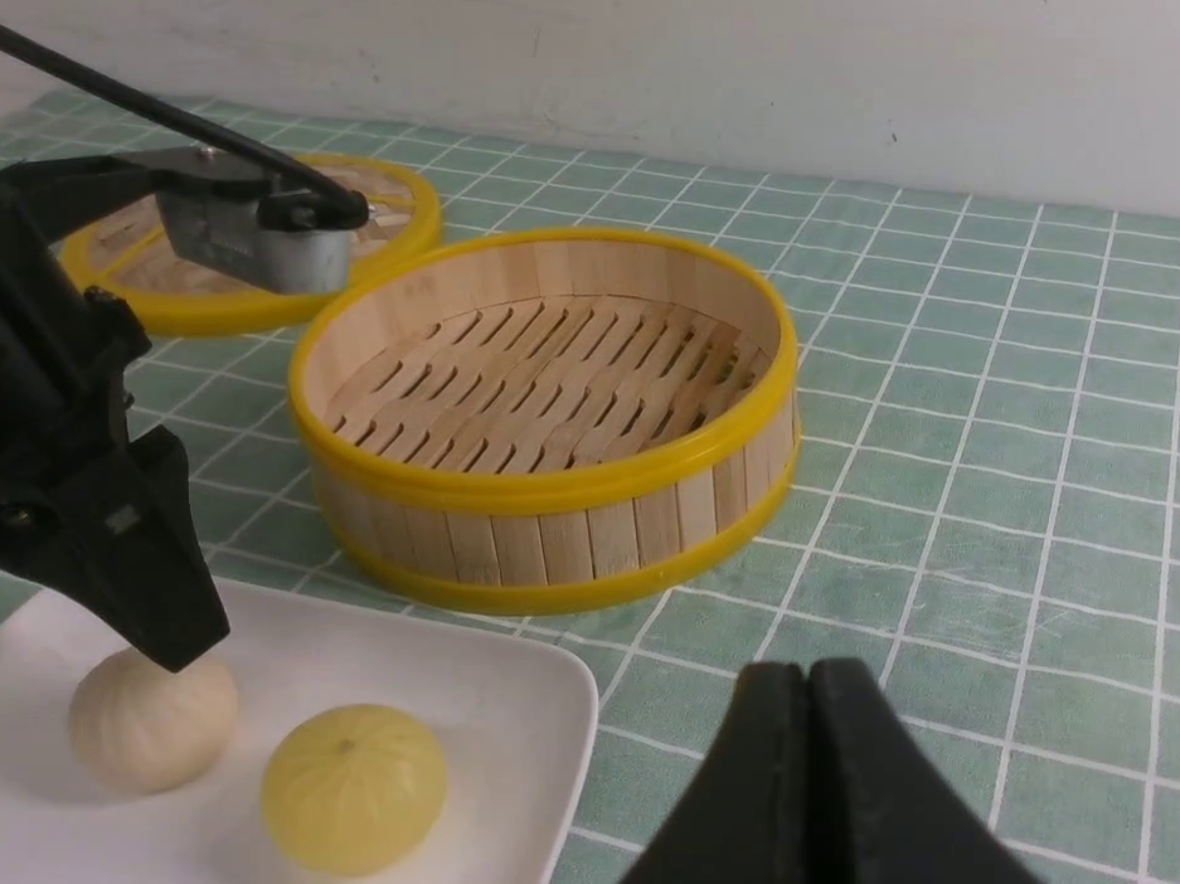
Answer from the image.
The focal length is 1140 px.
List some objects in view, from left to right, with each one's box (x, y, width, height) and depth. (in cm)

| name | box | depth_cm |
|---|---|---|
| yellow round object | [261, 704, 186, 174] | 35.3 |
| round wooden basket | [288, 228, 512, 387] | 54.7 |

